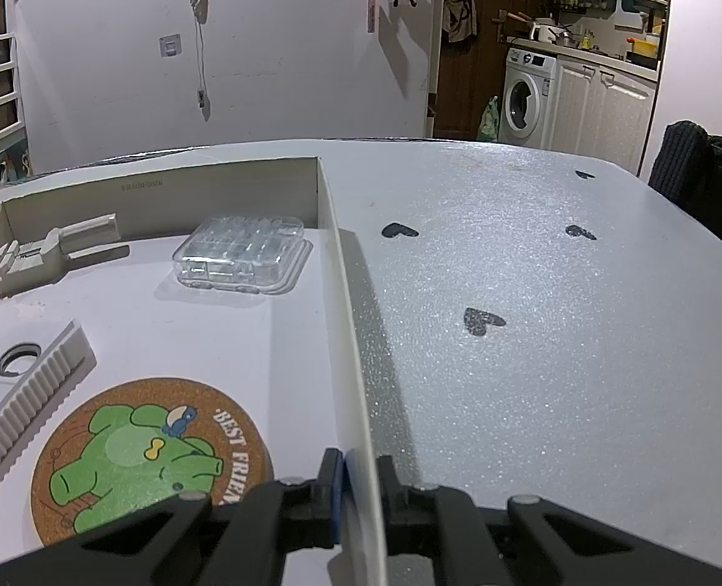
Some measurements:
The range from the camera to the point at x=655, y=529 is 14.0cm.
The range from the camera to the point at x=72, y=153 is 108.8cm.
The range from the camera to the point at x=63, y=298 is 25.8cm.
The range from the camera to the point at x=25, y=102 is 97.4cm.
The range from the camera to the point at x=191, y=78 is 105.6cm.
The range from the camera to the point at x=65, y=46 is 92.5cm.
